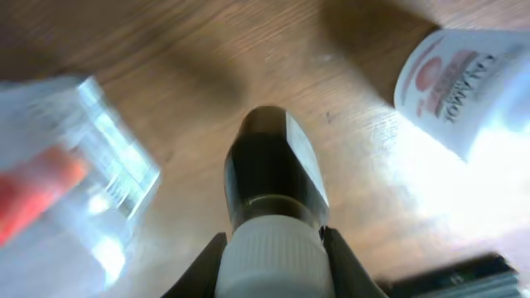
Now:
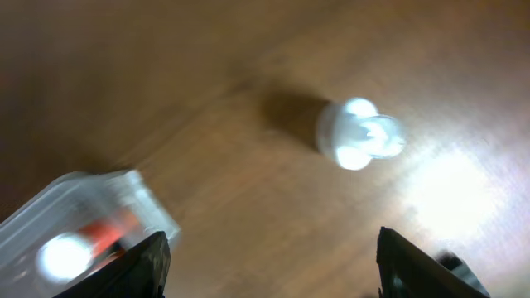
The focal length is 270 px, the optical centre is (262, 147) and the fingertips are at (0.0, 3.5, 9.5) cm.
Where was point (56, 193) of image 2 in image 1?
out of view
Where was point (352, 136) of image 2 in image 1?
out of view
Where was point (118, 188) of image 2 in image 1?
[63, 112]
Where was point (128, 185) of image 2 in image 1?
[81, 107]
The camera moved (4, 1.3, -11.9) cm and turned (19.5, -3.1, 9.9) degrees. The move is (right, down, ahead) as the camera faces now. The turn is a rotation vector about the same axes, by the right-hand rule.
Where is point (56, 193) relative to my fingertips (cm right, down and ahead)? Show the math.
Match in image 1: out of view, so can't triangulate
Estimated depth ≈ 26.1 cm
Right of the camera ≈ -20.2 cm
Down from the camera ≈ 4.4 cm
Offset = (right, down, depth) − fingertips = (-20.2, 4.4, 26.1) − (0.0, 3.5, 9.5) = (-20.2, 0.9, 16.6) cm
If I closed now, would that point be between the fingertips? no
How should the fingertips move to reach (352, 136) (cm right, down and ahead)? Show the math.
Match in image 1: out of view, so can't triangulate
Estimated depth ≈ 20.9 cm
Right of the camera = (x − centre x) × depth ÷ focal length = (352 − 262) × 20.9 ÷ 270 = 7.0 cm
Down from the camera = (y − centre y) × depth ÷ focal length = (136 − 147) × 20.9 ÷ 270 = -0.9 cm
Offset = (right, down, depth) − fingertips = (7.0, -0.9, 20.9) − (0.0, 3.5, 9.5) = (7.0, -4.4, 11.4) cm
If I closed now, would that point be between the fingertips? no
